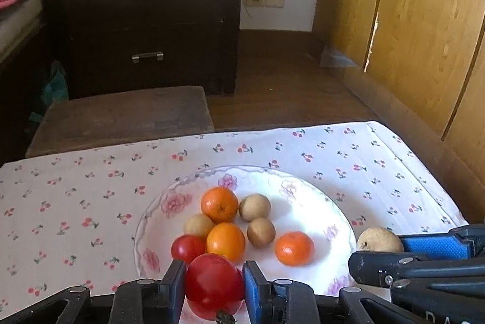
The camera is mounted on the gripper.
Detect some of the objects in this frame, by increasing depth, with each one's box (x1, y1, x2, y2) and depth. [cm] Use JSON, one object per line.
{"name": "orange fruit", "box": [275, 231, 315, 266], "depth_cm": 25.0}
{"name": "orange fruit", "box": [206, 222, 246, 262], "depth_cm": 25.1}
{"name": "orange fruit", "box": [201, 187, 239, 224], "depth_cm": 28.0}
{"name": "wooden stool", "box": [26, 87, 214, 158], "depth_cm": 44.6}
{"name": "teal plastic bag", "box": [29, 61, 69, 124], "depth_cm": 76.1}

